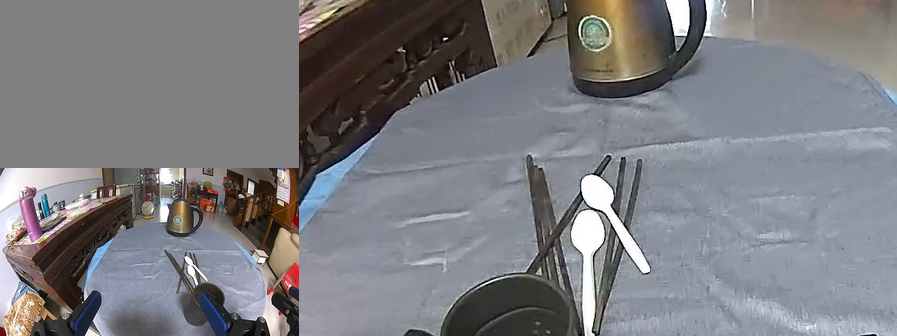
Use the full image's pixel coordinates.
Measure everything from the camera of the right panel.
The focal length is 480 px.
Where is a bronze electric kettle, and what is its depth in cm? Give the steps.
Pixel: (629, 27)
Endpoints: (567, 21), (706, 11)
Apparent size = √((706 − 567)² + (21 − 11)²) = 139 px
Physical size ≈ 19.6 cm
Distance = focal length × physical size ÷ apparent size = 480 × 19.6 ÷ 139 = 67.7 cm
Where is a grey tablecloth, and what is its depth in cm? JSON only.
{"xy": [786, 254], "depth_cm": 40.8}
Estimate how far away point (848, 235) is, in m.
0.418
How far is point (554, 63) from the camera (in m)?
0.713
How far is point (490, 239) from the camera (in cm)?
43.5
